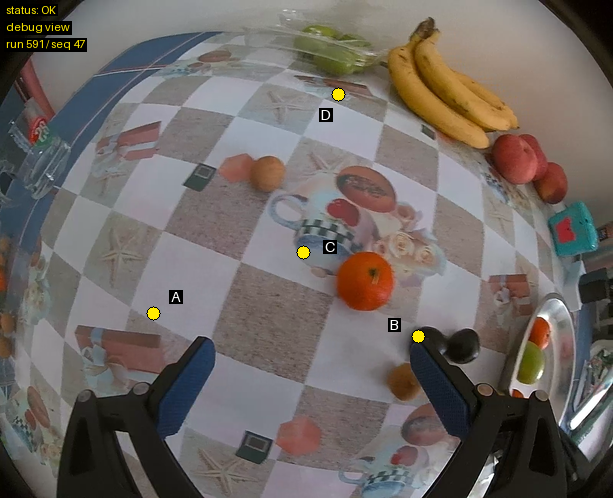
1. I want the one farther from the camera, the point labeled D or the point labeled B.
The point labeled D, it's more distant.
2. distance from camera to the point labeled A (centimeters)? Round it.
13 centimeters from the camera.
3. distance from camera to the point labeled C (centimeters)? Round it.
16 centimeters or so.
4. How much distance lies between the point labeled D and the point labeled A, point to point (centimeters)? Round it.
Best guess: 27 centimeters.
